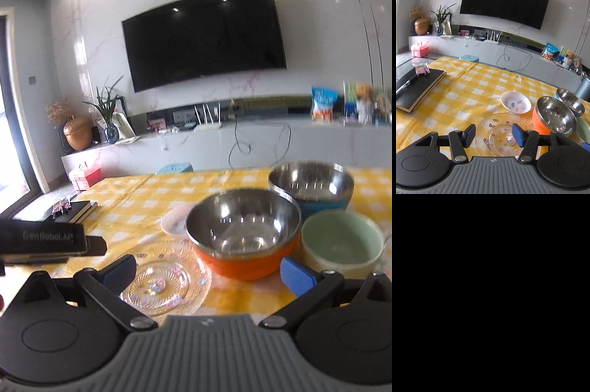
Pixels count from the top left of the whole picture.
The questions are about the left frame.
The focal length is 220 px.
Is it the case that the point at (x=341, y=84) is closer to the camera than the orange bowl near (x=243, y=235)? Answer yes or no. No.
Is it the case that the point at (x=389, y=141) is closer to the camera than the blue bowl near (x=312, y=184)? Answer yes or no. No.
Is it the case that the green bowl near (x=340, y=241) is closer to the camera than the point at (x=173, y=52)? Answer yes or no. Yes.
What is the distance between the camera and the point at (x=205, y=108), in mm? 1656
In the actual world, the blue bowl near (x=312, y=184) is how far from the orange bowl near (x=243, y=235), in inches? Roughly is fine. 6
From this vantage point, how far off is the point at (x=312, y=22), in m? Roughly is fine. 1.09
